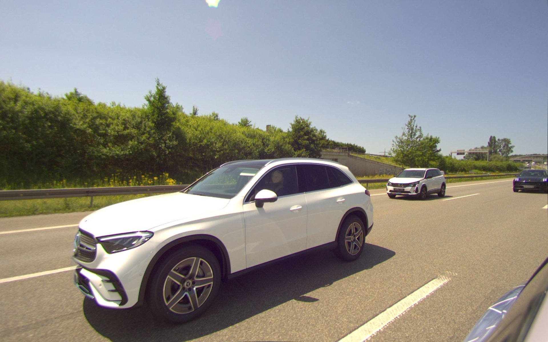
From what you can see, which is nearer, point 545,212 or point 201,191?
point 201,191

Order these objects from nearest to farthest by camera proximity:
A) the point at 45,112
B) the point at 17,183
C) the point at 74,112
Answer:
1. the point at 17,183
2. the point at 45,112
3. the point at 74,112

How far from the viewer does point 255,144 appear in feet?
87.7

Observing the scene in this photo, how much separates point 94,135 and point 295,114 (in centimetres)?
1997

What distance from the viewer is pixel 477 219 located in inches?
331

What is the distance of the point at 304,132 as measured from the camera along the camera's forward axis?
31914mm

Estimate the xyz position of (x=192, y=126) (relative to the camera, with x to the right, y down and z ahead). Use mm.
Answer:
(-7216, -3683, 26412)

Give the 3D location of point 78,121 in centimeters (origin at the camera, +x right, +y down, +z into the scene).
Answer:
(-1235, -287, 1820)

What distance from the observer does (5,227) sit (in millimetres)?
7093

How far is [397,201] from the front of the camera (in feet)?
43.0

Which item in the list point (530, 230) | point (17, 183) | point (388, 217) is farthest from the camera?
point (17, 183)

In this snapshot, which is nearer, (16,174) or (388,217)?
(388,217)

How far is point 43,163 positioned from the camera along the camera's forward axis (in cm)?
1840

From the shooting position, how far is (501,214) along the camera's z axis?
930 centimetres

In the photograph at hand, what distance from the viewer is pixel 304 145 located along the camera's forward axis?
3137 cm

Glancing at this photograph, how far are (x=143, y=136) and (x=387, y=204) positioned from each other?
16.1 metres

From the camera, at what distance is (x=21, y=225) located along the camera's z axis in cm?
729

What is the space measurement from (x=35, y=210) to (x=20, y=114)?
34.4ft

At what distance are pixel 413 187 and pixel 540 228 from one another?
7.27 metres

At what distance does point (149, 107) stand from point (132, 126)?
2.59 meters

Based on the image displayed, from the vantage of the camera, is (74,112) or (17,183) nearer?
(17,183)

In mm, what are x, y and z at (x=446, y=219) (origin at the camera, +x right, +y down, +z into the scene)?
(5213, 1483, 8374)

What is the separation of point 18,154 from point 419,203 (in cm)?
2400
